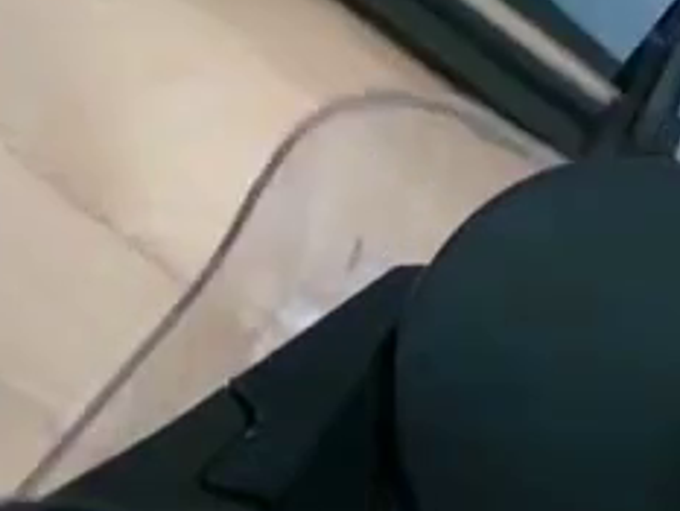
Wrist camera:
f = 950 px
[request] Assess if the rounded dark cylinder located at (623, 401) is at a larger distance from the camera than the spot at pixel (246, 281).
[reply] no
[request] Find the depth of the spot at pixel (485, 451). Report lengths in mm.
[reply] 82 mm
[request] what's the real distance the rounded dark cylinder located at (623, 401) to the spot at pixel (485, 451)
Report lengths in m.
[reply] 0.013 m
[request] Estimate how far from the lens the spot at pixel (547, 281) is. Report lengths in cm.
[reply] 8.5 cm
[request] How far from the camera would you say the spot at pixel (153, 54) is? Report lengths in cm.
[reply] 30.6 cm
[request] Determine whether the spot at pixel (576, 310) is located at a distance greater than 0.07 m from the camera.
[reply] yes
